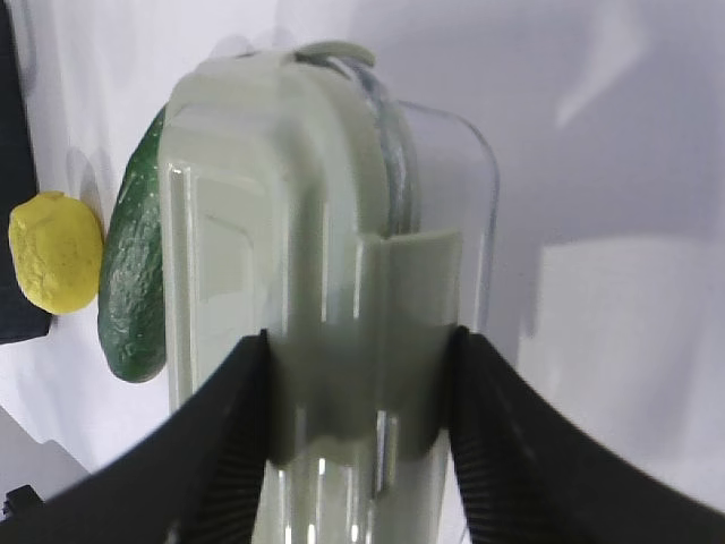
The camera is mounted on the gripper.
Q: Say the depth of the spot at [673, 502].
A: About 6.2 cm
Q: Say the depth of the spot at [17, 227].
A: About 30.9 cm
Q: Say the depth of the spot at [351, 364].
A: About 10.2 cm
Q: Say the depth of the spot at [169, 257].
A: About 15.0 cm
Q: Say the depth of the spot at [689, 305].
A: About 13.3 cm
